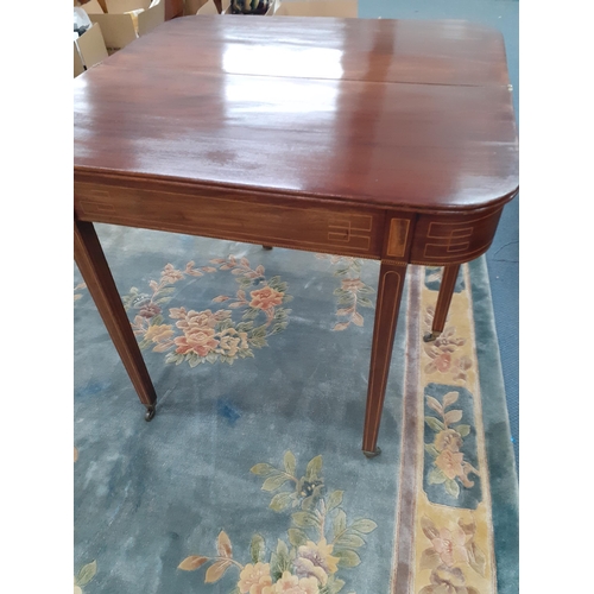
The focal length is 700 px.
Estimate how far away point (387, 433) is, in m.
1.871
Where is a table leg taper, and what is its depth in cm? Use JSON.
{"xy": [112, 309], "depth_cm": 168.2}
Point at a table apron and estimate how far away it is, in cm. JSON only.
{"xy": [295, 221], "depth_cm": 135.2}
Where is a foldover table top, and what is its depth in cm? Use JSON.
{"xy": [305, 112], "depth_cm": 150.2}
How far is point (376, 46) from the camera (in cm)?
180.8
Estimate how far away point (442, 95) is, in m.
1.548
